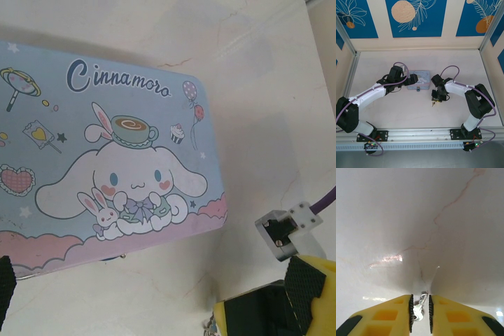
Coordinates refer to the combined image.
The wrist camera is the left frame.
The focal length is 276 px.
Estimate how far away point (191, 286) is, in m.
0.284
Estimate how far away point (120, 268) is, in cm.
24.5
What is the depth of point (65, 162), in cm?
15.8
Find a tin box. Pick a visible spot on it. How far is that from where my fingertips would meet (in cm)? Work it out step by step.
Where the fingertips would meet: at (147, 269), depth ≈ 9.4 cm
Tin box: at (101, 147), depth ≈ 17.3 cm
Ahead = object depth − fingertip depth = 17.3 − 9.4 = 7.9 cm
Right of the fingertips ≈ -2.8 cm
Down from the fingertips ≈ -4.8 cm
Distance = √(ahead² + right² + down²) = √(7.9² + (-2.8)² + (-4.8)²) = 9.7 cm
